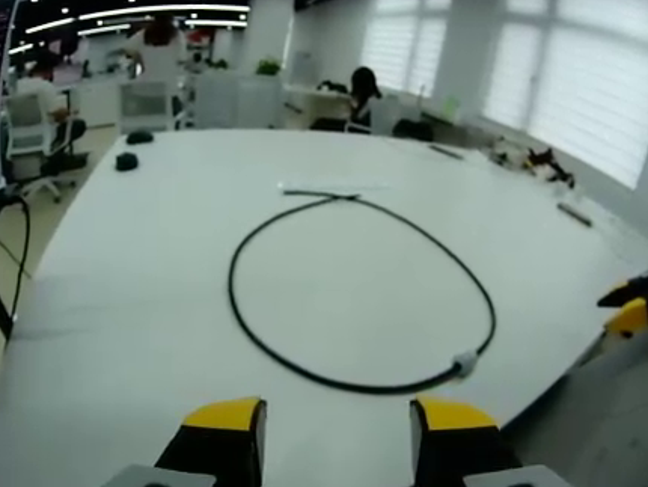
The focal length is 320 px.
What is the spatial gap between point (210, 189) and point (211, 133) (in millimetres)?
519

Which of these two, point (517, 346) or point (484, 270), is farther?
point (484, 270)

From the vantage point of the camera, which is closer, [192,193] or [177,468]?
[177,468]

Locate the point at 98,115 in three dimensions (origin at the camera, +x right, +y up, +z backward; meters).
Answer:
(-3.411, 1.964, -3.656)

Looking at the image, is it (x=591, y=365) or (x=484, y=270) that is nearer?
(x=591, y=365)

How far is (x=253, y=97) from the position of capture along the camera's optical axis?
1.341 metres

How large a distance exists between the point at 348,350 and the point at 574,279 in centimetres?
54.6

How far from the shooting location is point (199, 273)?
0.381m

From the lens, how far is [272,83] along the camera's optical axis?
1.356 meters

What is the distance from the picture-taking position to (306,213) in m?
0.571

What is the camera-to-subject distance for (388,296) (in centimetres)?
39.9

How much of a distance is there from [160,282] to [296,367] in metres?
0.201

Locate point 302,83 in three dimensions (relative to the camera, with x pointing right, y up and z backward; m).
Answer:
(-0.386, 2.701, -4.915)

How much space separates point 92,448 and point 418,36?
3761mm

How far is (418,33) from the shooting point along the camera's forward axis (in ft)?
9.210

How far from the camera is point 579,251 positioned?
0.664 metres

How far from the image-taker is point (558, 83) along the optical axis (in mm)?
1695

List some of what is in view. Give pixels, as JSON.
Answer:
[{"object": "small pale cable gland", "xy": [463, 365]}]
